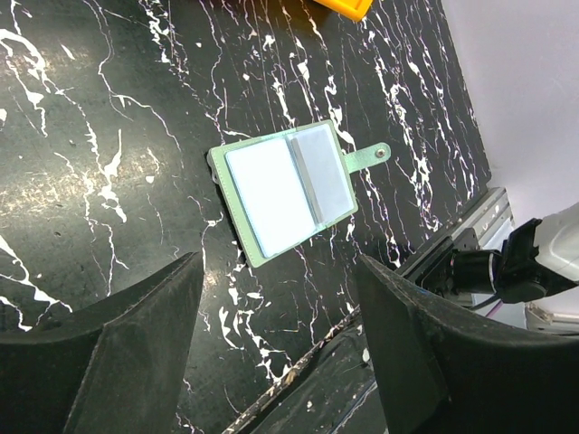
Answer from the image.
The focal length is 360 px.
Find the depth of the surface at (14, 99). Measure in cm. 20.8 cm
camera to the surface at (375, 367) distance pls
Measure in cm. 11.8 cm
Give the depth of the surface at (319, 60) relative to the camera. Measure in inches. 15.4 in
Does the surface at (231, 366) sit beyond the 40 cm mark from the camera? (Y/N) N
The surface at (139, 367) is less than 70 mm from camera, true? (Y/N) N
